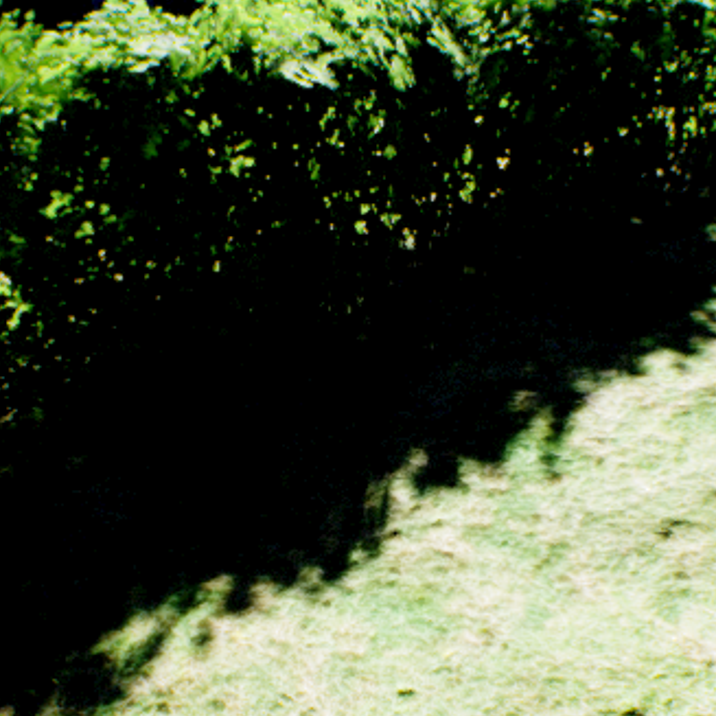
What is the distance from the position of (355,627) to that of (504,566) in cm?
96

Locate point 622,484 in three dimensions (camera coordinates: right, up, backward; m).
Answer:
(1.65, -0.82, -4.28)

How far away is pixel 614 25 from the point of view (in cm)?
621

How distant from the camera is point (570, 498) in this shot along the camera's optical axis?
4275mm

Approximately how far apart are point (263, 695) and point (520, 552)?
5.54 ft

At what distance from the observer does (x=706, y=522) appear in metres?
3.96

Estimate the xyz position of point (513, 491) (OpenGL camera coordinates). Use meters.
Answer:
(1.00, -0.88, -4.39)

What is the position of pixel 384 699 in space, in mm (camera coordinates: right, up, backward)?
(129, -1676, -3191)

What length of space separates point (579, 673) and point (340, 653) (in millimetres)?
1198

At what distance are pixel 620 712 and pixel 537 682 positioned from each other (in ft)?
1.30

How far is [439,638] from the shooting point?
3.50 metres

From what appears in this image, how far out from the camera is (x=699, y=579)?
145 inches

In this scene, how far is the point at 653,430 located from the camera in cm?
458

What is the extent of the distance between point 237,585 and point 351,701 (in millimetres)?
1006

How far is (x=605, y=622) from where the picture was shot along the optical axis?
3522 millimetres

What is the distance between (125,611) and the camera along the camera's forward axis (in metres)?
3.76

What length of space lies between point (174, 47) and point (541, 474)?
131 inches

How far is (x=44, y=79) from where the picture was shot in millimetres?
4185
